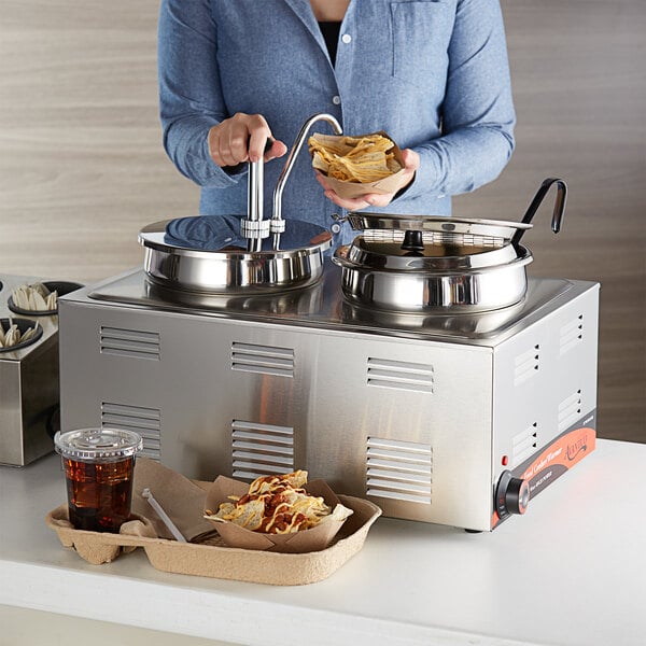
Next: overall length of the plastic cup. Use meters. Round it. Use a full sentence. The longest side of the plastic cup is approximately 0.1 m.
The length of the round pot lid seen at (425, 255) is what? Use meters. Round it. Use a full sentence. The maximum extent of the round pot lid seen at (425, 255) is roughly 0.2 m.
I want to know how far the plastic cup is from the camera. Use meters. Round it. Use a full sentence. From the lens, the plastic cup is about 1.9 m away.
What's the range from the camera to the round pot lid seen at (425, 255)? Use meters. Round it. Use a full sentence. Relative to the camera, the round pot lid seen at (425, 255) sits at a depth of 2.1 m.
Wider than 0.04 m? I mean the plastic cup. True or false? True.
